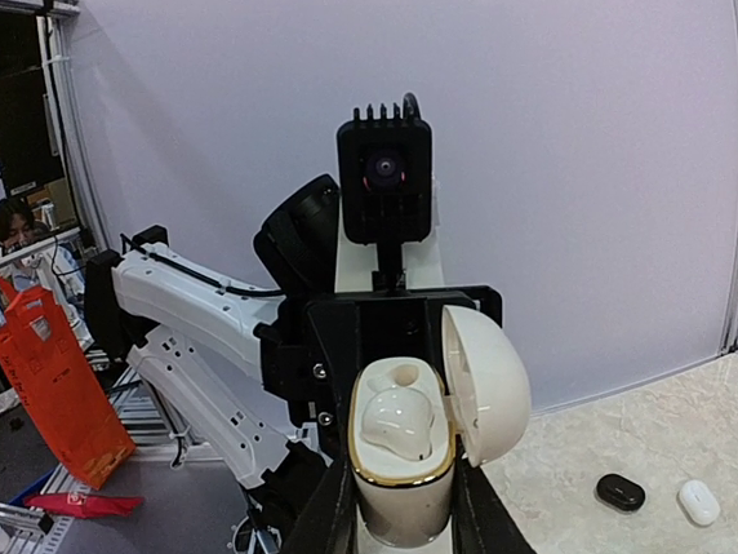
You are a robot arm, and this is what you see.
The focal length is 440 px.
> From the viewpoint of someone looking back toward the camera, is the lid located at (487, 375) on their left or right? Format: JSON
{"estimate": "left"}
> If the camera had to face away from the lid, which way would it rotate, left or right? Format: JSON
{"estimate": "left"}
